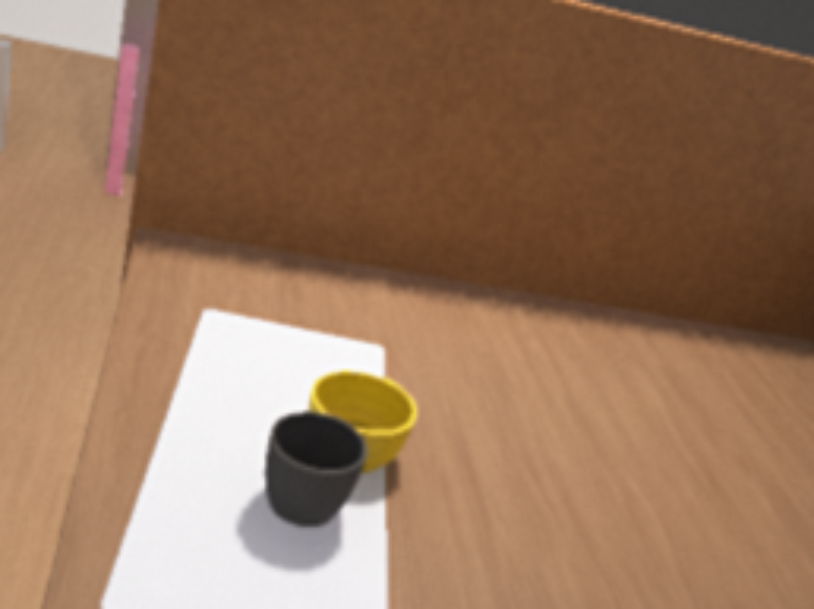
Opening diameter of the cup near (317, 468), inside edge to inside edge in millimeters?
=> 78 mm.
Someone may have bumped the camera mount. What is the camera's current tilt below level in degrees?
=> 26°.
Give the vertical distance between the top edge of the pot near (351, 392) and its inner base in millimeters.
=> 51 mm.
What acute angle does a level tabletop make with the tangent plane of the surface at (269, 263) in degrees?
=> 1°.
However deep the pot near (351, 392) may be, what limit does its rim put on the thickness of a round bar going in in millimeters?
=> 95 mm.
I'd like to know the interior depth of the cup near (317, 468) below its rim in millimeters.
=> 67 mm.
